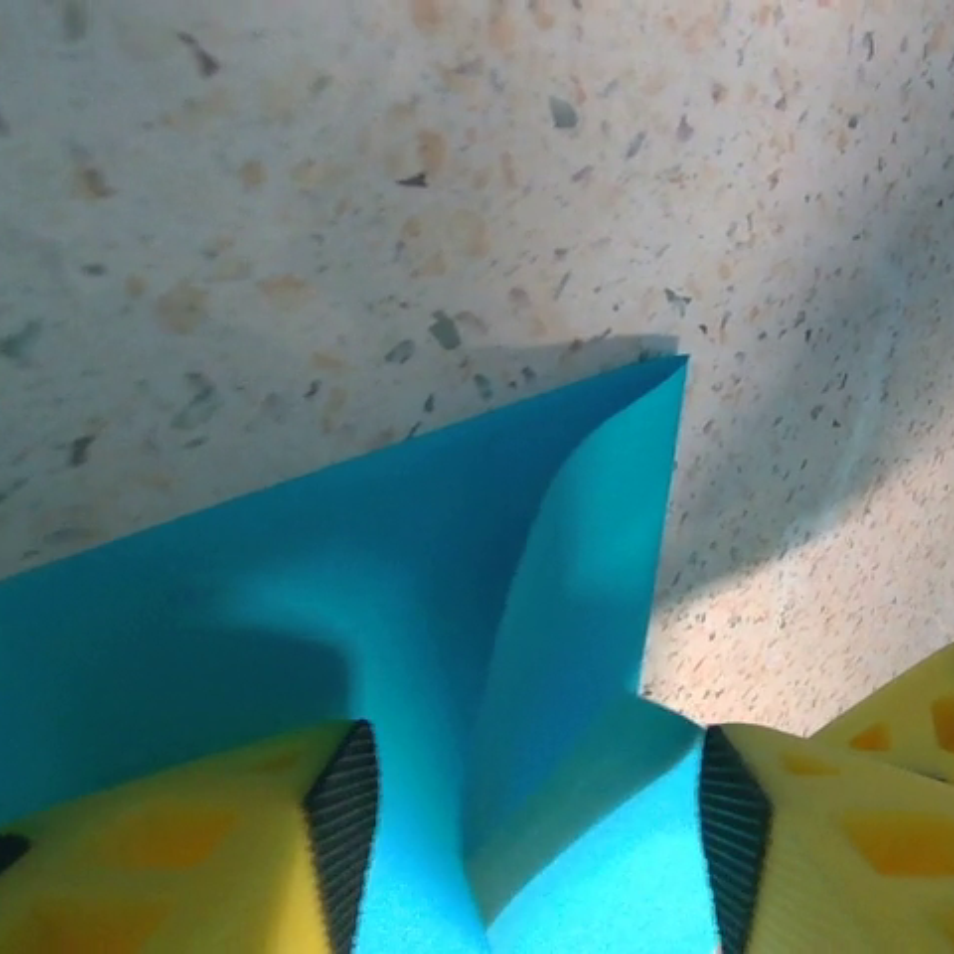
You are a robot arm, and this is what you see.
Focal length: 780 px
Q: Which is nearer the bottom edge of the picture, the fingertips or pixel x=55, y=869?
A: pixel x=55, y=869
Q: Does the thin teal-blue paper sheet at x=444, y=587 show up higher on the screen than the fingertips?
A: yes
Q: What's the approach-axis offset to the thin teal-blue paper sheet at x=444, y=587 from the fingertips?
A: 0.4 in
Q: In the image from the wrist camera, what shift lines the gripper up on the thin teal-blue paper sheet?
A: 0.5 in to the left; 0.7 in up
